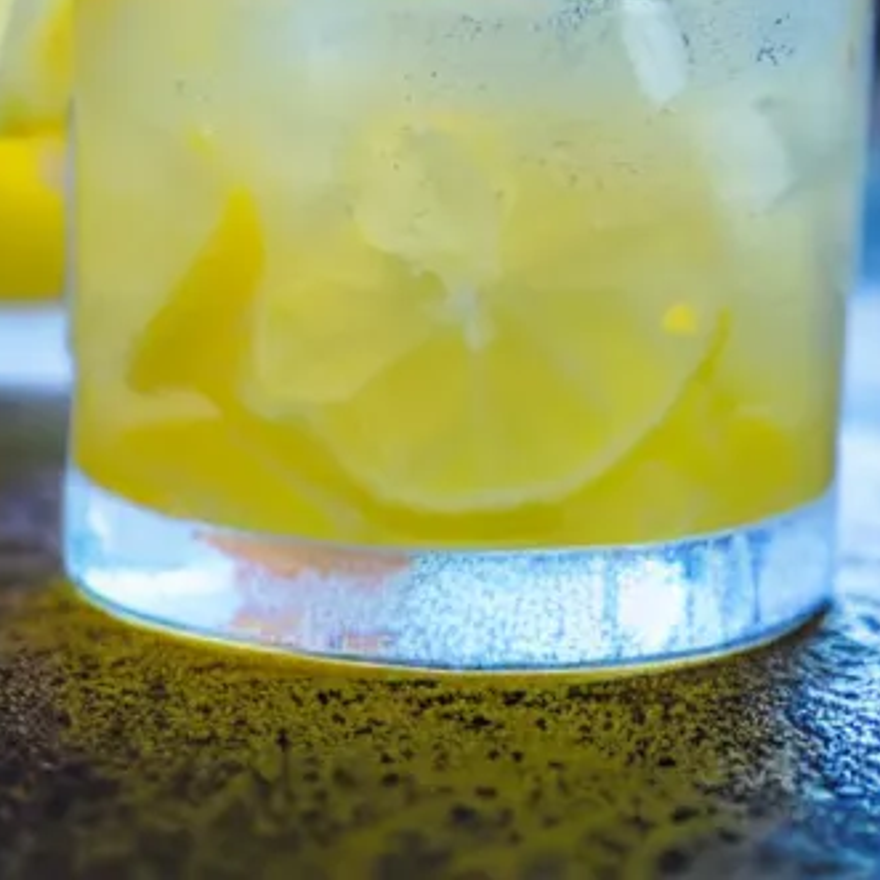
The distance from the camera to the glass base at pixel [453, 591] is 17 inches.
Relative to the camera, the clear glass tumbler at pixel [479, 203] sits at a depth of 17 inches.
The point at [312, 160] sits 17 inches from the camera.
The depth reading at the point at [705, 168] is 17 inches.
